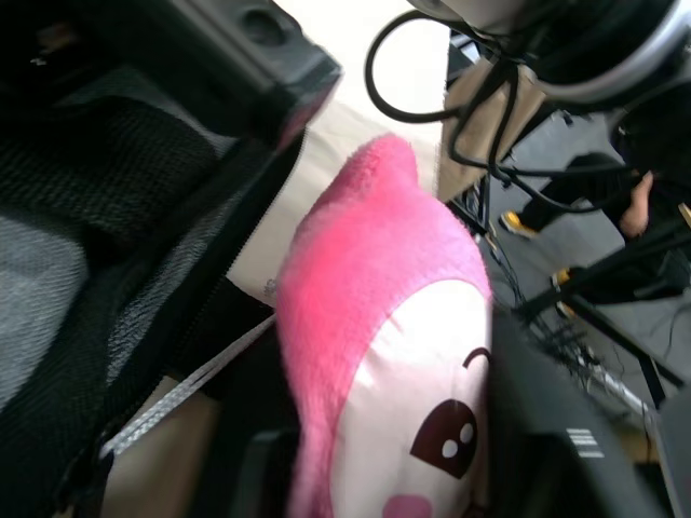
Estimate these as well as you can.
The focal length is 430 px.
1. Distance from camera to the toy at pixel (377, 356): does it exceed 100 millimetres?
No
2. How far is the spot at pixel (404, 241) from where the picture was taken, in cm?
6.8 centimetres
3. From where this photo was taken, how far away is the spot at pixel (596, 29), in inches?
6.1 inches
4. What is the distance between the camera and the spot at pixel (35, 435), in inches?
2.8 inches
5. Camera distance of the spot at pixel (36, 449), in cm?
7.2 centimetres
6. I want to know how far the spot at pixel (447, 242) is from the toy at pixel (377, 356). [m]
0.023 metres
